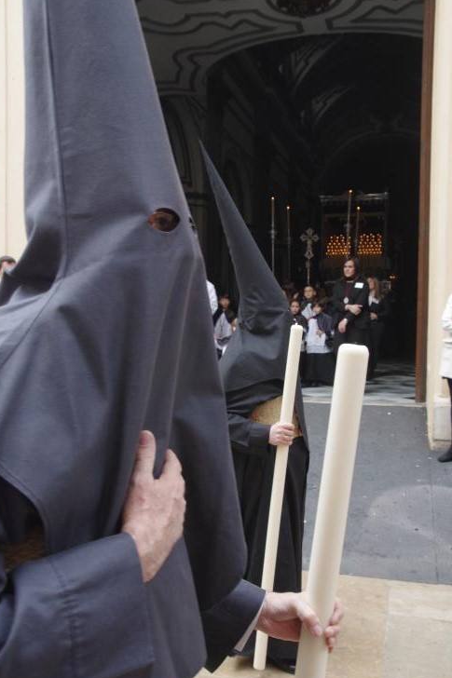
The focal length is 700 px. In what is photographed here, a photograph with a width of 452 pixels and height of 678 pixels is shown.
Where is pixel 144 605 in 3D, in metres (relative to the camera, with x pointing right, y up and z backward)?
(-0.11, -0.36, -0.93)

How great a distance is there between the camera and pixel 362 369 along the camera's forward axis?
105 centimetres

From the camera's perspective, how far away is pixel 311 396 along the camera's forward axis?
8.41 metres

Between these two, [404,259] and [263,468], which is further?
[404,259]

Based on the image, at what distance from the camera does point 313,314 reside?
35.6 feet

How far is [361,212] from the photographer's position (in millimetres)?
21837

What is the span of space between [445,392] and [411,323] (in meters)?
15.7

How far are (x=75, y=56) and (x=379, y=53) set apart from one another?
19279mm

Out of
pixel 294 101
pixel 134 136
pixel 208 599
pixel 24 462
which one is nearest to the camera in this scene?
pixel 24 462

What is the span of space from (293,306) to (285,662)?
25.8 ft

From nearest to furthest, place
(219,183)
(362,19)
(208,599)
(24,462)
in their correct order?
(24,462) → (208,599) → (219,183) → (362,19)

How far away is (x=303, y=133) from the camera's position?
21.1 m

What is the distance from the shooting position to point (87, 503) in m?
0.96

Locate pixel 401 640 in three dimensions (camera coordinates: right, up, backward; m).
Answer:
(0.88, -1.52, -3.51)

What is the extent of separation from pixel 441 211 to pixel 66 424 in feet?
19.6

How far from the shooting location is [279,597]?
1.35 metres

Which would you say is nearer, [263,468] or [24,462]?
[24,462]

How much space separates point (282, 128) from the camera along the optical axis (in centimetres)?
1864

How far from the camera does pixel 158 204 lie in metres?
1.07

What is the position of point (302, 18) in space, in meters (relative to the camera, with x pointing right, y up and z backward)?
(1.24, 5.19, -11.41)

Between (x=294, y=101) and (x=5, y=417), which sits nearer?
(x=5, y=417)

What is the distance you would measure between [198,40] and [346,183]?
14.7 m

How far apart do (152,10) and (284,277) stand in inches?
369
